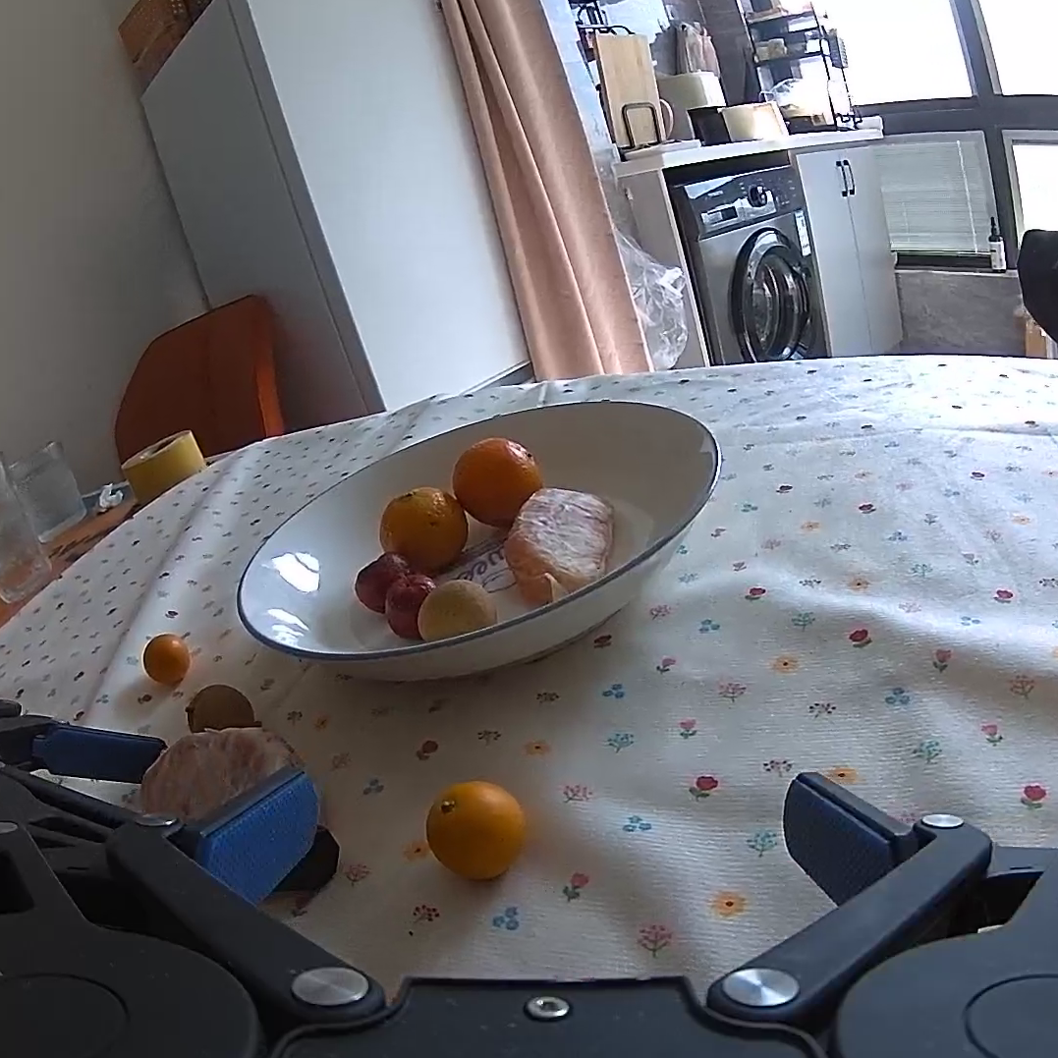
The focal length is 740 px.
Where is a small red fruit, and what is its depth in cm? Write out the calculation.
Position in the image: (386, 569)
Edge pixels: (362, 604), (396, 554)
Apparent size = √((396 − 362)² + (604 − 554)²) = 60 px
True size ≈ 2.5 cm
Depth = focal length × true size / apparent size = 740 × 2.5 / 60 = 30.8 cm
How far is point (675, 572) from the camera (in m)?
0.285
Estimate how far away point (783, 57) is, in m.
2.052
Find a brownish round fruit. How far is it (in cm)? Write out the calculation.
Position in the image: (495, 472)
Edge pixels: (468, 512), (521, 446)
Apparent size = √((521 − 468)² + (512 − 446)²) = 85 px
True size ≈ 3.8 cm
Depth = focal length × true size / apparent size = 740 × 3.8 / 85 = 33.1 cm
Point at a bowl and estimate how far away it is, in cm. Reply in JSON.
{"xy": [648, 458], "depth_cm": 32.1}
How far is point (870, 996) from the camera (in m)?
0.052
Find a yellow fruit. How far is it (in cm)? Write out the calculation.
Position in the image: (473, 821)
Edge pixels: (432, 805), (519, 853)
Apparent size = √((519 − 432)² + (853 − 805)²) = 99 px
True size ≈ 2.5 cm
Depth = focal length × true size / apparent size = 740 × 2.5 / 99 = 18.7 cm
